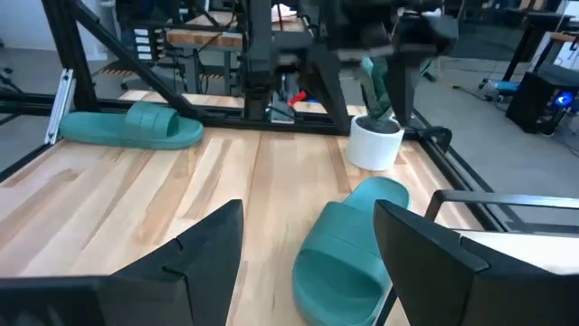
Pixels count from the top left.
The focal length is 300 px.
**Quick sanity check: is the potted plant at 375,136 closer than 20 cm to the end effector tips? Reply YES or NO.**
NO

